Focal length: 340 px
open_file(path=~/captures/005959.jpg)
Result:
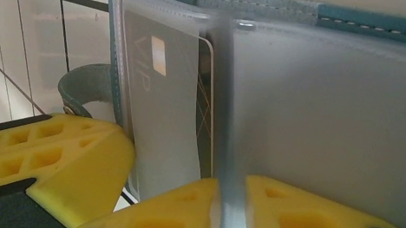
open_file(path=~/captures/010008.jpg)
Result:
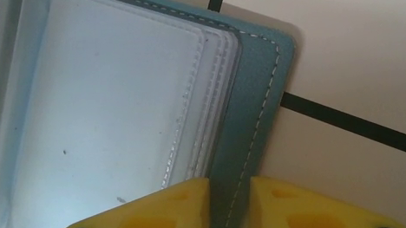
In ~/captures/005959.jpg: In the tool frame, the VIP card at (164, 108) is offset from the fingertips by 2.2 cm left, 1.1 cm up and 2.6 cm forward.
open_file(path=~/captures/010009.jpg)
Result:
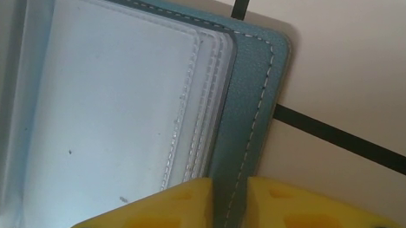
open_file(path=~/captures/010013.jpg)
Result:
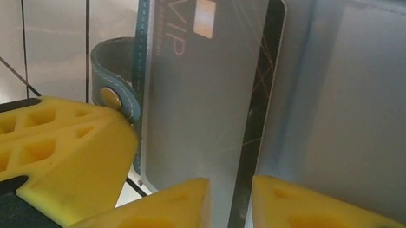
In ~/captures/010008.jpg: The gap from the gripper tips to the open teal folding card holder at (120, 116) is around 3.7 cm.
